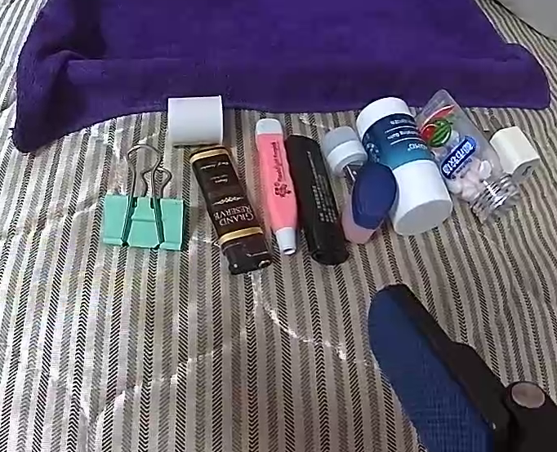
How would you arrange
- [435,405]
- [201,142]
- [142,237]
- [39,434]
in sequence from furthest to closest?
[201,142] → [142,237] → [39,434] → [435,405]

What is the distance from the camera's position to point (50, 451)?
191 mm

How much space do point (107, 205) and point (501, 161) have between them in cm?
24.0

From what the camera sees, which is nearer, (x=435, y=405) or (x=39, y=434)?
(x=435, y=405)

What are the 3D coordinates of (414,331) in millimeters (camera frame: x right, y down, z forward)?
(29, 22, 102)

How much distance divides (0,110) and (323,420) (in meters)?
0.273

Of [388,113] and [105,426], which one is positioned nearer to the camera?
[105,426]

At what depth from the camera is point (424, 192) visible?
25.7 centimetres

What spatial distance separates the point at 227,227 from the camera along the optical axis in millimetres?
256

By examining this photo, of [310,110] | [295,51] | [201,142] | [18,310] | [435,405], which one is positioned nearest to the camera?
[435,405]

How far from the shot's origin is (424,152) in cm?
27.0

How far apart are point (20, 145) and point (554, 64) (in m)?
0.443

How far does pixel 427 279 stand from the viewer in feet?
0.870

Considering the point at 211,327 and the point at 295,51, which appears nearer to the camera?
the point at 211,327

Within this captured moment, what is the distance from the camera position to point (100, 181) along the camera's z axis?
0.888 ft

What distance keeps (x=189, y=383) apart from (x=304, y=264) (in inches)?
3.35

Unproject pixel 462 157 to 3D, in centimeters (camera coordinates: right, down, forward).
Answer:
(11.1, -3.6, 28.3)

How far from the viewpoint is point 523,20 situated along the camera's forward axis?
0.425m

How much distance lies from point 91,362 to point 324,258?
125 mm

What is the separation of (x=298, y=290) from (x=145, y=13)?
0.243 m

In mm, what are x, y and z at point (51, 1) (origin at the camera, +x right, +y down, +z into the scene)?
(-156, -157, 300)

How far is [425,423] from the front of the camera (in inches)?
3.68

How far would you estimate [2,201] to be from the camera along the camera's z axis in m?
0.254
